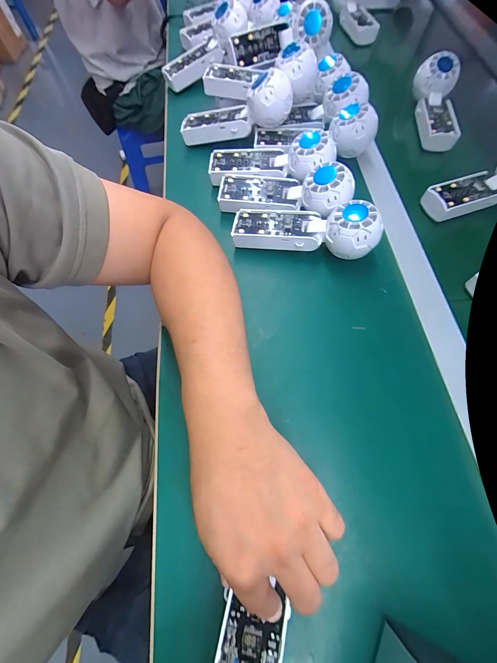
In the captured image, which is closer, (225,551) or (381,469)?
(225,551)

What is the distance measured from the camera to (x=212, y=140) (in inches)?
16.67

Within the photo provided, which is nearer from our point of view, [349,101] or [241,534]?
[241,534]

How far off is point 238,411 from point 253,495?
51 millimetres

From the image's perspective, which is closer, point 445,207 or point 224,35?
point 445,207

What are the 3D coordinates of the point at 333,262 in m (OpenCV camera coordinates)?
(0.107, -0.087, 0.341)

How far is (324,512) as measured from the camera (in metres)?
0.179

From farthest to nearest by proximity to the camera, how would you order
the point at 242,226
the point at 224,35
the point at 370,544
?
the point at 224,35, the point at 242,226, the point at 370,544

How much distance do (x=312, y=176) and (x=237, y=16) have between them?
352 millimetres

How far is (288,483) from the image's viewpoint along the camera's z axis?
0.175 meters

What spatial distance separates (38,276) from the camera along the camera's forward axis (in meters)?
0.211

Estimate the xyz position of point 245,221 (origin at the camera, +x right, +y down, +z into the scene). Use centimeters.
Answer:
(-0.3, -13.9, 34.1)

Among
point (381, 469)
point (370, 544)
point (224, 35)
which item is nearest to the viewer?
point (370, 544)

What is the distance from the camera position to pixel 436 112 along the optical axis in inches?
17.25

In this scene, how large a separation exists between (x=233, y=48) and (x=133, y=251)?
17.76 inches

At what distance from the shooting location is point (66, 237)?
20.5cm

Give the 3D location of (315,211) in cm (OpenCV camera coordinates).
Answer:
(8.4, -14.9, 33.5)

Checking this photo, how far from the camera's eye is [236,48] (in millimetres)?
441

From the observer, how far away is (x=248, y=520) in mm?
159

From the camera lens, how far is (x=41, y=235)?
194 mm

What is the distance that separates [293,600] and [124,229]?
11.51 inches

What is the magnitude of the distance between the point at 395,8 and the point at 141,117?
0.768 metres

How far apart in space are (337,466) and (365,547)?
0.218 feet
